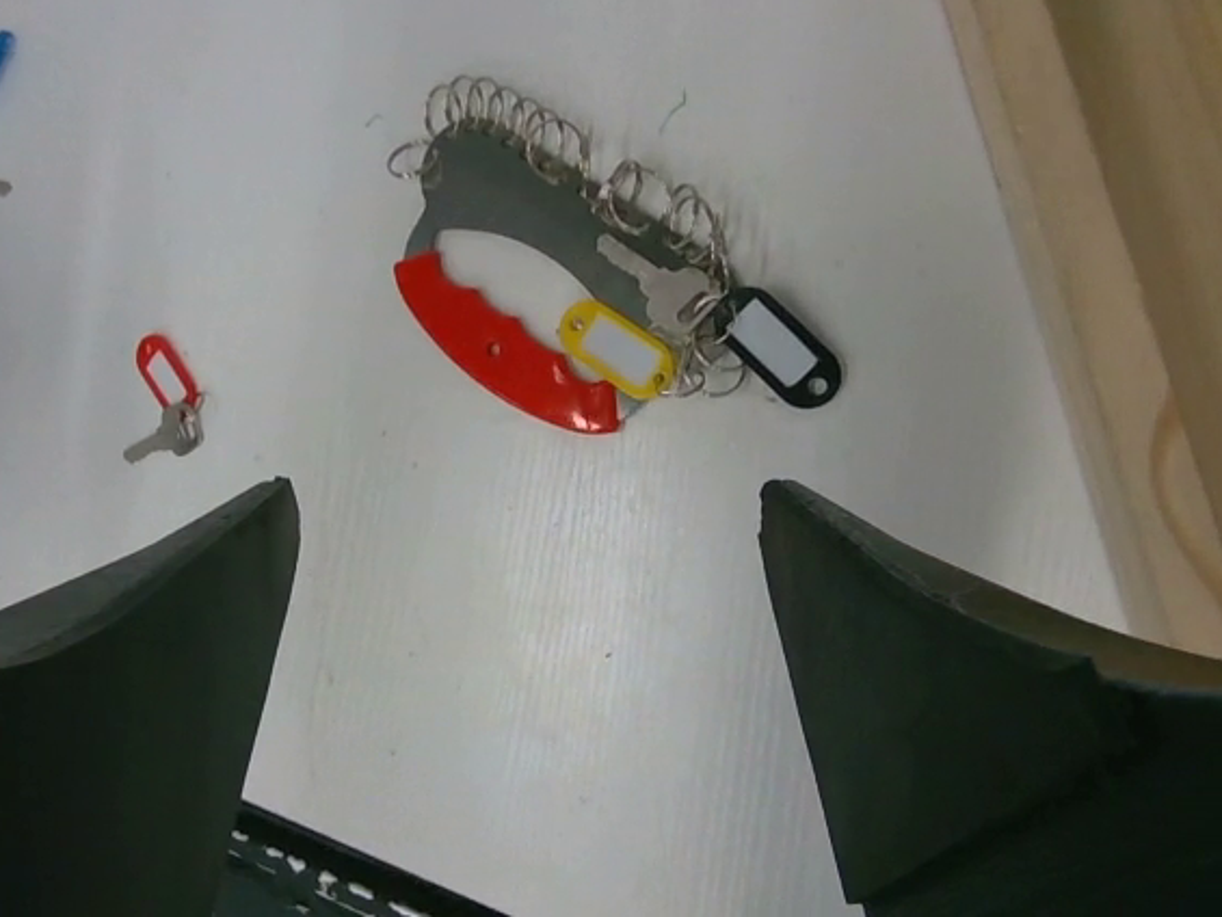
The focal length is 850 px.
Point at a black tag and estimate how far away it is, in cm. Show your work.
Location: (777, 344)
Opposite edges: (727, 297), (828, 398)
Size in pixels = sqrt((828 - 727)^2 + (398 - 297)^2) = 143 px
True size ≈ 4.7 cm
Distance from the camera = focal length * true size / size in pixels = 850 * 4.7 / 143 = 27.9 cm
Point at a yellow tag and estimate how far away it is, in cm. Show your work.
Location: (598, 338)
Opposite edges: (565, 315), (668, 384)
Size in pixels = sqrt((668 - 565)^2 + (384 - 315)^2) = 124 px
True size ≈ 4.7 cm
Distance from the camera = focal length * true size / size in pixels = 850 * 4.7 / 124 = 32.2 cm
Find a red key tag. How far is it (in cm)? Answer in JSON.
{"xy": [161, 366], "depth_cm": 40.8}
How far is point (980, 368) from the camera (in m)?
0.259
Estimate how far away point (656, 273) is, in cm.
30.0
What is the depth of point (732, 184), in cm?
29.6
